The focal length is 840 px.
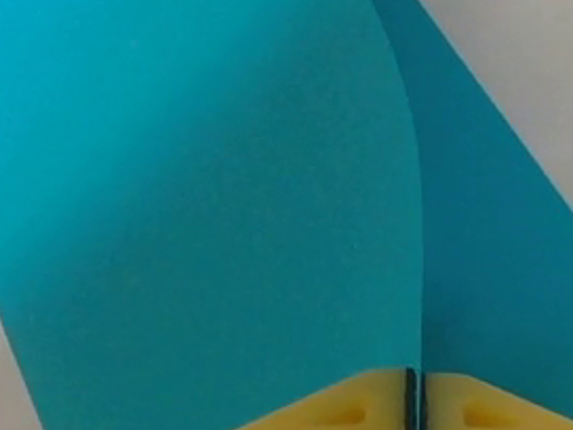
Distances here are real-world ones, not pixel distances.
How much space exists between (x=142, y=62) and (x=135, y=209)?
0.028 m

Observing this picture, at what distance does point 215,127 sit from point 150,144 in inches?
0.55

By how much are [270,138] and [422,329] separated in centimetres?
4.3

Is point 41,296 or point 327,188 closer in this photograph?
point 327,188

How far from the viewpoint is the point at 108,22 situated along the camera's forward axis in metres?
0.168

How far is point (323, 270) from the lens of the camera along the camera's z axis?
142 millimetres

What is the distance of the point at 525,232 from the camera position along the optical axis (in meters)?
0.130

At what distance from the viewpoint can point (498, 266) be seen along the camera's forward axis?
5.17 inches

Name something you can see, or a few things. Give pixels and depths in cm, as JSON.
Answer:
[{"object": "sheet", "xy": [159, 150], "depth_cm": 15.9}]

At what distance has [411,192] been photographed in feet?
0.453

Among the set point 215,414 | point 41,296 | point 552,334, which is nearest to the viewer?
point 552,334

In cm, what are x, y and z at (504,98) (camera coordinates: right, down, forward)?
(3.7, -2.0, 13.8)

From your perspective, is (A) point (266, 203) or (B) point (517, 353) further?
(A) point (266, 203)

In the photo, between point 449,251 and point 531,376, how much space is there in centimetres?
2.3

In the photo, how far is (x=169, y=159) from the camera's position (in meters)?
0.158

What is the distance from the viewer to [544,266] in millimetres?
129

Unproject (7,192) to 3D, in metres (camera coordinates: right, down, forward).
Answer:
(-0.055, -0.005, 0.175)

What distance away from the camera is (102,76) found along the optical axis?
0.167 m
